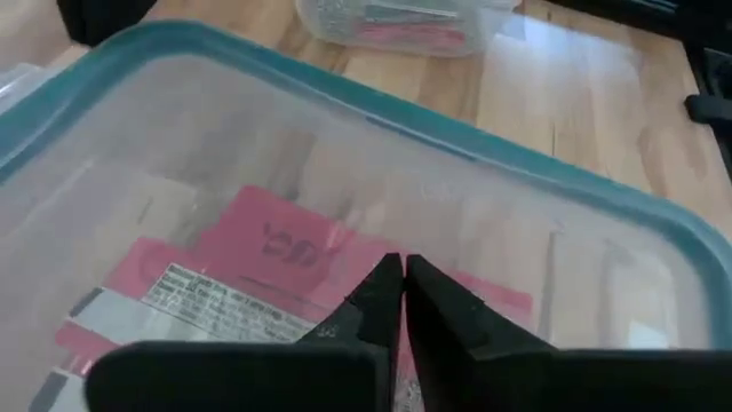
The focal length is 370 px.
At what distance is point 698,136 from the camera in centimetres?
18.0

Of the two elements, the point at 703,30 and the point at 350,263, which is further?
the point at 703,30

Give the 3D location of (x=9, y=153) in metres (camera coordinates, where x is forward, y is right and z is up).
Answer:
(0.143, -0.140, 0.022)

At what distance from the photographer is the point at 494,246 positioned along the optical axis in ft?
0.50

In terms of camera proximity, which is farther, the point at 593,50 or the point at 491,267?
the point at 593,50

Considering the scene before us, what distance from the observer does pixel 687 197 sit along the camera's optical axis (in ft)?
0.55

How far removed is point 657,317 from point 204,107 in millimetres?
211

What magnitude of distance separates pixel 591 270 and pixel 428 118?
96mm

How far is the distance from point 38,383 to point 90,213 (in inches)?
2.35

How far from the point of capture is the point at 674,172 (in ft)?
0.57

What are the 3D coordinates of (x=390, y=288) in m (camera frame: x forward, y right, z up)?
(0.081, 0.005, -0.017)

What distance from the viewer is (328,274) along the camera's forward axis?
0.14 m

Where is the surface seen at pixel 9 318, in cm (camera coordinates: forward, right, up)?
(12.0, -11.8, -3.6)

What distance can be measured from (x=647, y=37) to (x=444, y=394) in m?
0.24

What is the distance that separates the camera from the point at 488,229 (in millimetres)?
156

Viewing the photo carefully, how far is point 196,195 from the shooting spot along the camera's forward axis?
150 millimetres

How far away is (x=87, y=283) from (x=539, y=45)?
23.1 centimetres

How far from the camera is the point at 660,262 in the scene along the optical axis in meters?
0.16

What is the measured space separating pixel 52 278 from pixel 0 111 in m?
0.07

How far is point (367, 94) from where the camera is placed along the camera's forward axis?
178 mm

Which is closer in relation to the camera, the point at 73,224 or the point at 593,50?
the point at 73,224
